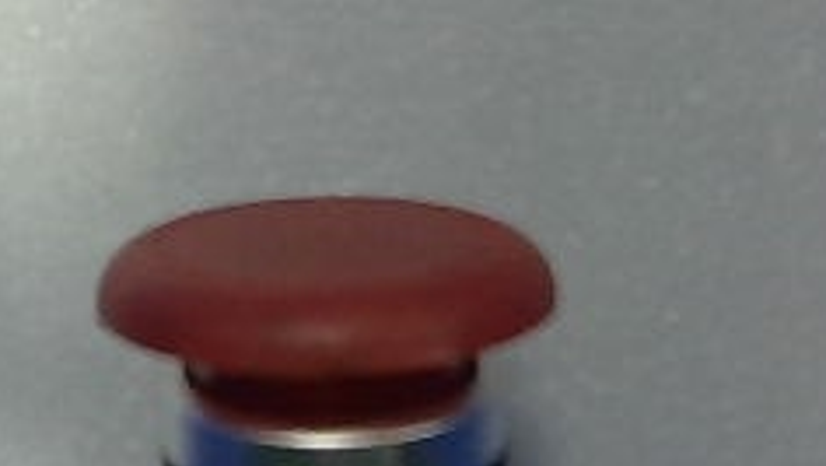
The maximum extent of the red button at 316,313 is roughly 4 cm.
